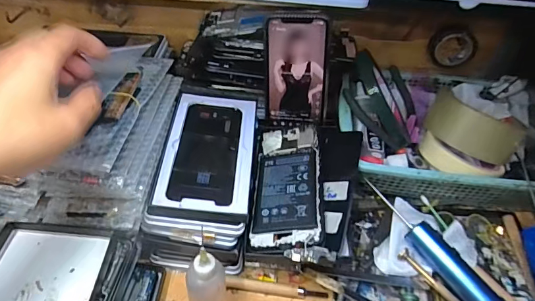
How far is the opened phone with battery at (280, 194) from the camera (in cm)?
42.6
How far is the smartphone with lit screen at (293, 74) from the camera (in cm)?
46.9
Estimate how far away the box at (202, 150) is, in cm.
43.9
